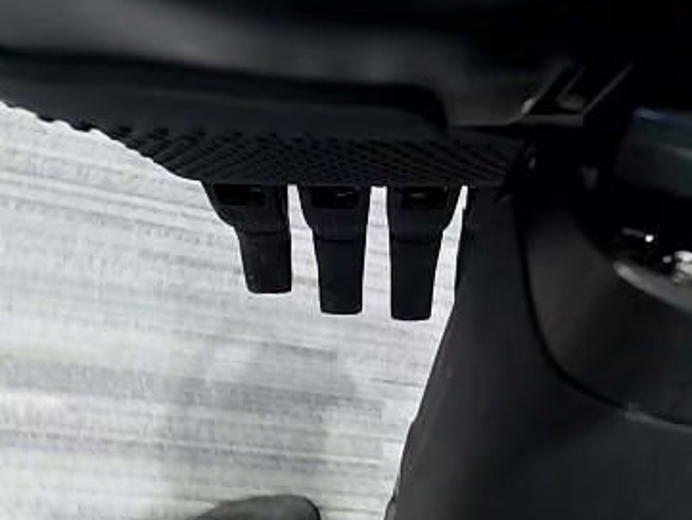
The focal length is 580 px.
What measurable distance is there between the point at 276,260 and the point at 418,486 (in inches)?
4.43

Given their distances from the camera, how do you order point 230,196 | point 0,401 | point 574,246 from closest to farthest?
point 574,246 → point 230,196 → point 0,401

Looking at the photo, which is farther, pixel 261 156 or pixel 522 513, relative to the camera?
pixel 261 156

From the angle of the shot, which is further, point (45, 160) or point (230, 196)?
point (45, 160)

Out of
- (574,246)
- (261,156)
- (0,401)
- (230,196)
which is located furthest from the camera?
(0,401)

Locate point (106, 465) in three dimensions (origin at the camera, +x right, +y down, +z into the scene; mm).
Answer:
(-210, 183, 526)

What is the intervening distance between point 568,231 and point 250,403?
1.743 feet

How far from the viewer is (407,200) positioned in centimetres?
13.2

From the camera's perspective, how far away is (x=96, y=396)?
1.763 ft

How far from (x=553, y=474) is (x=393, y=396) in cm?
53.2

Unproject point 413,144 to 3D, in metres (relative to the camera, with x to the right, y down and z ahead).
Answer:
(0.008, -0.013, 0.069)

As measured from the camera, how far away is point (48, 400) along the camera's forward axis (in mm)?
532

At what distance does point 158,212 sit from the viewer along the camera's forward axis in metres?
0.577

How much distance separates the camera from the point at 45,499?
1.692ft

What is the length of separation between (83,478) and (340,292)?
44.1 cm

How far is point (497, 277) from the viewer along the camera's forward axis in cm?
5.8

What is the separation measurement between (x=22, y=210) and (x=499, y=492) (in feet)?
1.952

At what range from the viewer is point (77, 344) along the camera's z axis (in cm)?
54.4

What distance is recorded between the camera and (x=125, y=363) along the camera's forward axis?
21.48 inches

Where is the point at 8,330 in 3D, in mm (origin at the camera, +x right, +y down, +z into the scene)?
(-296, 64, 540)

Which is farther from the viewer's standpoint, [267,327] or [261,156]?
[267,327]

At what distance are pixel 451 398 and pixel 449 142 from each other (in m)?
0.028

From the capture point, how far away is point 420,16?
4.9 centimetres
